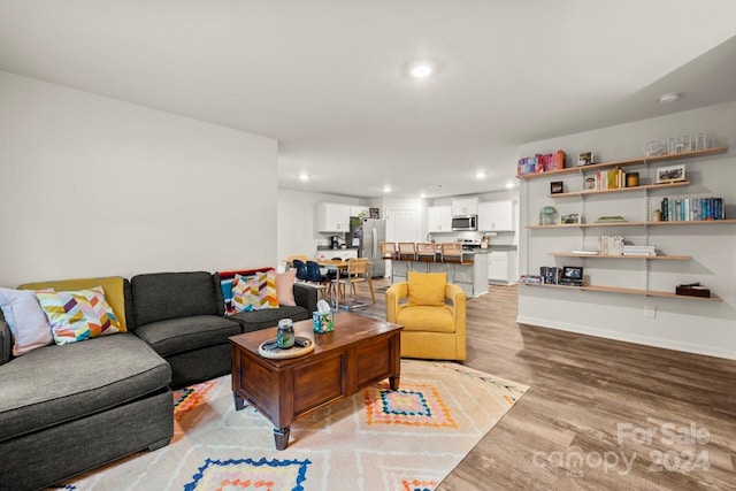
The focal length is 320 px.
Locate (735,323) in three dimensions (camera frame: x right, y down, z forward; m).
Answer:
(3.67, 0.78, 3.22)

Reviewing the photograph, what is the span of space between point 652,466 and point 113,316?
371cm

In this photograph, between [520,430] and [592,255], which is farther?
[592,255]

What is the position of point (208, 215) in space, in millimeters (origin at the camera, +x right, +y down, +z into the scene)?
(-1796, -337, 3637)

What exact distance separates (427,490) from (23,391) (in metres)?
2.03

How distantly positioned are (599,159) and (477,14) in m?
2.99

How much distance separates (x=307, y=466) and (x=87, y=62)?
125 inches

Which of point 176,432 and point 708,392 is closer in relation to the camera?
point 176,432

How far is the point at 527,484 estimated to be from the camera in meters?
1.61

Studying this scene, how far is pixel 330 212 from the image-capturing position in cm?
848

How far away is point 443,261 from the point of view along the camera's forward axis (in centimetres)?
657

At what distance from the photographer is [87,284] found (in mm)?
2703

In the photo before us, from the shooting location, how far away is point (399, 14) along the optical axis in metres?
1.87

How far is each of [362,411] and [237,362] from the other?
944 millimetres

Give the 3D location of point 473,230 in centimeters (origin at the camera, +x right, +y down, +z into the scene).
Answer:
(290, -41, 890)

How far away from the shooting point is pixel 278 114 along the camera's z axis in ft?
11.1

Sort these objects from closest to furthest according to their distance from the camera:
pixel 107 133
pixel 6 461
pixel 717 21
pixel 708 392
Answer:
pixel 6 461 < pixel 717 21 < pixel 708 392 < pixel 107 133

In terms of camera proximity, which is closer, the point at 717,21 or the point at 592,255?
the point at 717,21

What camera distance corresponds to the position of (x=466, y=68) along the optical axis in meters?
2.46

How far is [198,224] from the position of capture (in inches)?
140

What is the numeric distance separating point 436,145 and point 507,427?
11.6ft

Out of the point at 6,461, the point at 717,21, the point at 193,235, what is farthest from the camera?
the point at 193,235

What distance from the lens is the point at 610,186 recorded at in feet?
12.3
